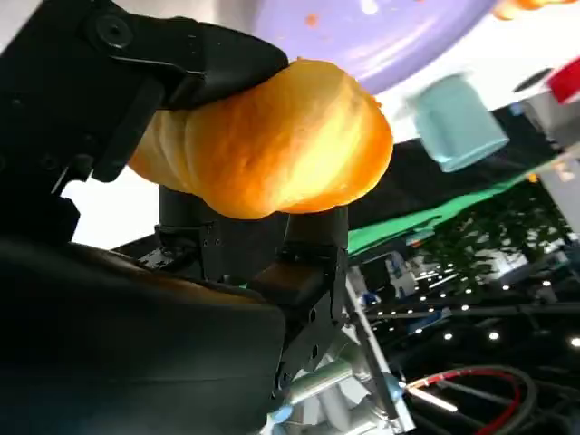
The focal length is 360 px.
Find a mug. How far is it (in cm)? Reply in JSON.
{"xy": [458, 122], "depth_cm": 40.4}
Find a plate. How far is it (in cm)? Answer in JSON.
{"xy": [381, 27], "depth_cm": 26.4}
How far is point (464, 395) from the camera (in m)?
4.079
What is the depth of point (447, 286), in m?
4.113
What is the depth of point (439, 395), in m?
4.459
